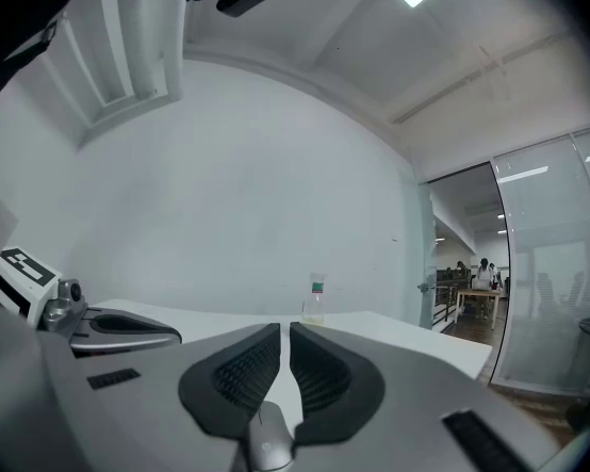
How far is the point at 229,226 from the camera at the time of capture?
0.709 m

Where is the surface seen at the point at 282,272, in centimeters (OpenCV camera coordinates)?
(-6.1, 18.4, 79.8)

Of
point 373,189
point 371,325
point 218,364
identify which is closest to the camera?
point 218,364

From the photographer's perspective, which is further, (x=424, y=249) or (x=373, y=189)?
(x=424, y=249)

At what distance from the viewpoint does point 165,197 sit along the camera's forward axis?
0.588m

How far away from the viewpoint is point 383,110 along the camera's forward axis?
179.6 cm

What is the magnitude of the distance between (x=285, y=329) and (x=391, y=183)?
1.492 m

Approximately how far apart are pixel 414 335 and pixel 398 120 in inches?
107.24

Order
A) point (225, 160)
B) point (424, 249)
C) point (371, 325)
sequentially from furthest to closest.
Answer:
point (424, 249) > point (225, 160) > point (371, 325)

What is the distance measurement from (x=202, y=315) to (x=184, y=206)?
0.480 meters

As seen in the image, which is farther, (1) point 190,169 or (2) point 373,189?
(2) point 373,189

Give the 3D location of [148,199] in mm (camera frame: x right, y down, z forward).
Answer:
(-651, -173, 551)

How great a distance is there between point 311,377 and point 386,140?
211.9 centimetres

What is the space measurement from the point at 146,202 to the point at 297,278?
32.49 inches

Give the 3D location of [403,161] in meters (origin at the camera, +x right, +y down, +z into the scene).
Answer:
(1.204, -0.831, 1.547)

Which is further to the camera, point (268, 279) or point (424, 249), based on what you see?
point (424, 249)

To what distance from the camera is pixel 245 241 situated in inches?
28.92

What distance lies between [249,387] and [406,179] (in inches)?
78.85

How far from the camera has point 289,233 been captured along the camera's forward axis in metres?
0.841

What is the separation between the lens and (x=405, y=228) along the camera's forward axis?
136.6 centimetres

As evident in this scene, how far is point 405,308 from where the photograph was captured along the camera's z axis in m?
1.264

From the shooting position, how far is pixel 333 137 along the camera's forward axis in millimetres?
1090

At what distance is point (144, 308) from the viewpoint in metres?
0.390
